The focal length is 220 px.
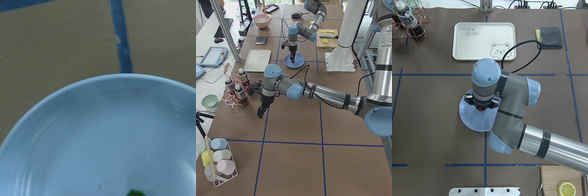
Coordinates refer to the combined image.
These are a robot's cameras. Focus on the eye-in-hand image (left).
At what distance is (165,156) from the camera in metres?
0.160

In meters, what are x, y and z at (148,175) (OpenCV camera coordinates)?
(0.038, 0.058, 0.163)

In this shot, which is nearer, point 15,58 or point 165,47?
point 165,47

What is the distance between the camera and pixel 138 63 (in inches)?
6.44

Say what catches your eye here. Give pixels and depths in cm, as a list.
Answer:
- plate [119,136]: 16.5 cm

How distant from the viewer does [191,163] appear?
6.14 inches

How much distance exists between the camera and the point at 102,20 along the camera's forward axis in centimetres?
16.7

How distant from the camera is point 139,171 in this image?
0.164m

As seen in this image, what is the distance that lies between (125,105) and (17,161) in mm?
89

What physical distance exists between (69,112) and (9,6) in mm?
99

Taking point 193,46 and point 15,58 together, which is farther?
point 15,58

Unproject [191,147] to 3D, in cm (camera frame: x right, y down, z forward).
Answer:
(6.8, 3.6, 15.5)

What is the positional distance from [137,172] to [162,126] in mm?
40

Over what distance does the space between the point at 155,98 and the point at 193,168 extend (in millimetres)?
60

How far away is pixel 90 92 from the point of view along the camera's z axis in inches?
6.02

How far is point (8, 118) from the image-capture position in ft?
0.602

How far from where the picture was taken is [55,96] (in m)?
0.150
